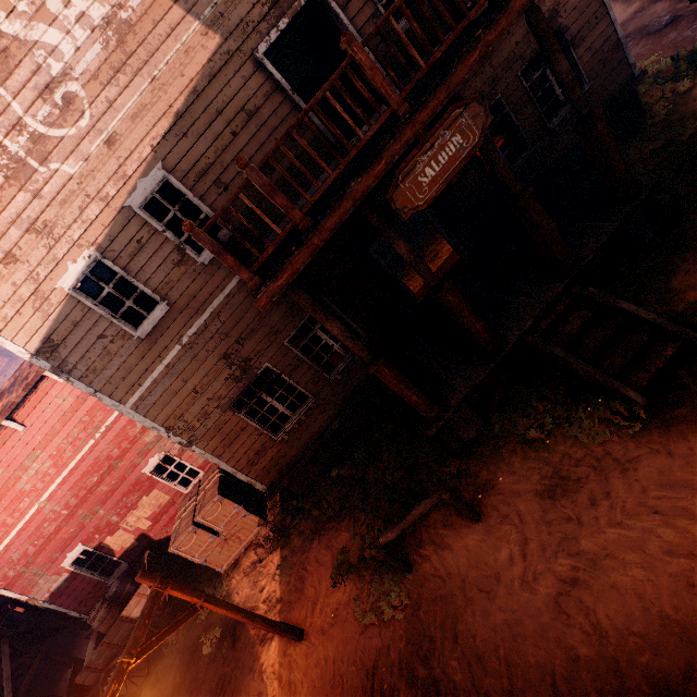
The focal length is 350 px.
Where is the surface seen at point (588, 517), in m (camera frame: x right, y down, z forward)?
(3.16, 2.23, 4.59)

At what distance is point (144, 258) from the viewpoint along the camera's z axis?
22.4 ft

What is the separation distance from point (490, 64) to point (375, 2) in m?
2.79

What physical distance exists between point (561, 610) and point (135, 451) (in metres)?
11.2

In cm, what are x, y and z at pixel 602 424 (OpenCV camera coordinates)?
(378, 113, 518)

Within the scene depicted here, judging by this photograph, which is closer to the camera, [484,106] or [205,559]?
[484,106]

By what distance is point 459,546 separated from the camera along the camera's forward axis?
18.4ft

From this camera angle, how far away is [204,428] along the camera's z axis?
26.5 ft

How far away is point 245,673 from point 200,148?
34.7ft

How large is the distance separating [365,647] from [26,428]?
1039 cm

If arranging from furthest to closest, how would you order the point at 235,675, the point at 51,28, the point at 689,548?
the point at 235,675
the point at 51,28
the point at 689,548

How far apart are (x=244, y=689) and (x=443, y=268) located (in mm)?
10689

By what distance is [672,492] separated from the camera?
4133 millimetres

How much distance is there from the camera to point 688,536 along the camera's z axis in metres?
3.83

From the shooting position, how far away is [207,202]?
6859 millimetres

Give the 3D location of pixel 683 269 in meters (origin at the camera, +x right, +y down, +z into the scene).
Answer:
(5.55, -1.31, 5.78)

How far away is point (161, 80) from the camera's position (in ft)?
20.2

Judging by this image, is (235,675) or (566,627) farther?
(235,675)

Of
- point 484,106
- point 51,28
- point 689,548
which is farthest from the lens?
point 51,28

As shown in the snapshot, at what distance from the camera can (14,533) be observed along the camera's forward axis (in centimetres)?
1036

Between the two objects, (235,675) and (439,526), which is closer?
(439,526)

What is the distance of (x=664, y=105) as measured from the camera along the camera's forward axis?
348 inches

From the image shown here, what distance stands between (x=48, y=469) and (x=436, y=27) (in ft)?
44.8
